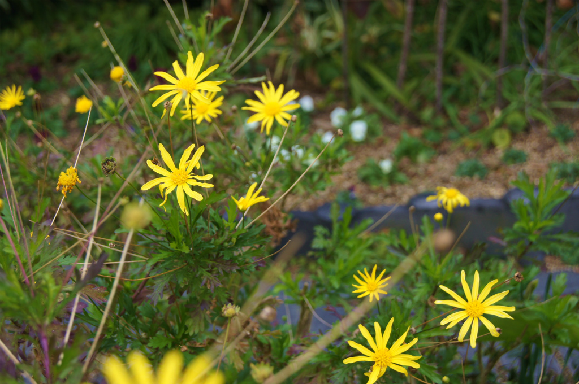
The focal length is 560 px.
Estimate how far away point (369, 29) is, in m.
1.545
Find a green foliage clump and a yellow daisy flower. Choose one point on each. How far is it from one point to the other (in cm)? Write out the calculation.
Green foliage clump: pixel (381, 173), depth ≈ 123.4 cm
Yellow daisy flower: pixel (474, 308), depth ≈ 43.6 cm
Difference in the image plane ≈ 14.4 cm
Depth difference = 123.4 - 43.6 = 79.8 cm
Total distance = sqrt(difference in the image plane^2 + depth difference^2) = sqrt(14.4^2 + 79.8^2) = 81.1 cm
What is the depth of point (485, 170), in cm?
119.4
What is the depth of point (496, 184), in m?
1.172
